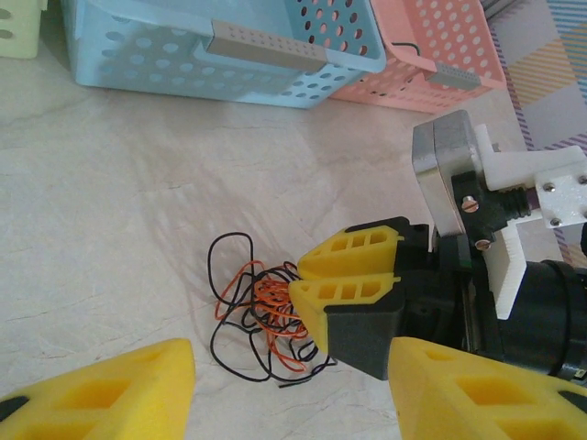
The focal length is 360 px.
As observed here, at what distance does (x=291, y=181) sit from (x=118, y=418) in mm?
247

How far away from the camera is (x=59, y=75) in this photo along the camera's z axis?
0.217 meters

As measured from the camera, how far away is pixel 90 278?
0.198 meters

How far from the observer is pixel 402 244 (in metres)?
0.190

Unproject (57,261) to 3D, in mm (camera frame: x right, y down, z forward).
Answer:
(-124, 22, 191)

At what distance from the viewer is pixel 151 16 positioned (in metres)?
0.165

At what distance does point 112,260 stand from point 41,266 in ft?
0.112

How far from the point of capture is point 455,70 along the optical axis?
0.326 metres

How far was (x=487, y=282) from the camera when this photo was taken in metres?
0.156

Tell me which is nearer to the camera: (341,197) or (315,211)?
(315,211)

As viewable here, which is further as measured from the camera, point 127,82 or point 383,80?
point 383,80

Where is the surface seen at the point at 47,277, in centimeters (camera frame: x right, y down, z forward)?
(-12.7, 2.9, 18.7)

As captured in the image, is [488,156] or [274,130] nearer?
[488,156]

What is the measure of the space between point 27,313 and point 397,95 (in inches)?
13.85

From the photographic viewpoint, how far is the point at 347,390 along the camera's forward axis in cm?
27.0

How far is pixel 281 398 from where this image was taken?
0.787 ft

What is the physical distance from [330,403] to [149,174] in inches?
8.04

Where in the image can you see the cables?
[252,307]
